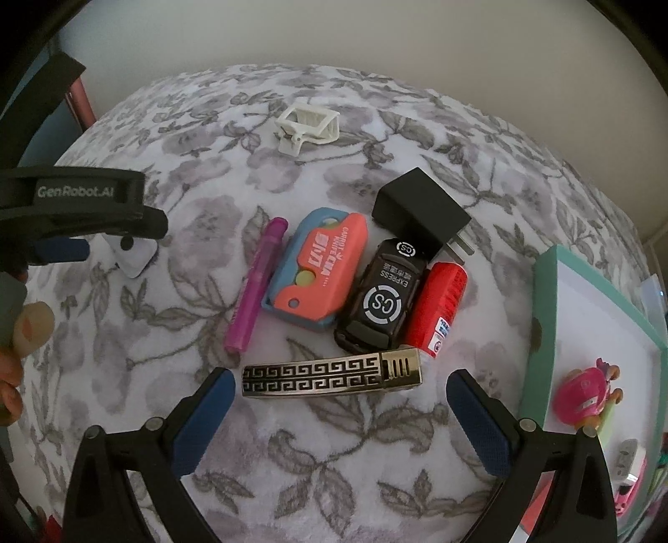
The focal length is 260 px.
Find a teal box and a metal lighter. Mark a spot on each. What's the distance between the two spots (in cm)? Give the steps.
Teal box: at (547, 326), depth ≈ 11.7 cm
Metal lighter: at (329, 378), depth ≈ 10.1 cm
Offset across the image ≈ 13.1 cm
Depth offset = 11.7 - 10.1 = 1.6 cm
Distance = √(offset across the image² + depth offset²) = √(13.1² + 1.6²) = 13.2 cm
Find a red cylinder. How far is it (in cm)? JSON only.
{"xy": [439, 309], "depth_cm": 12.1}
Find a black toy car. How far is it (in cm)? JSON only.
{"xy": [382, 301], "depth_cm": 11.7}
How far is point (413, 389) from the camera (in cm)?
12.5
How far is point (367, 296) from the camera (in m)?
0.118
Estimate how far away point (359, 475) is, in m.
0.106
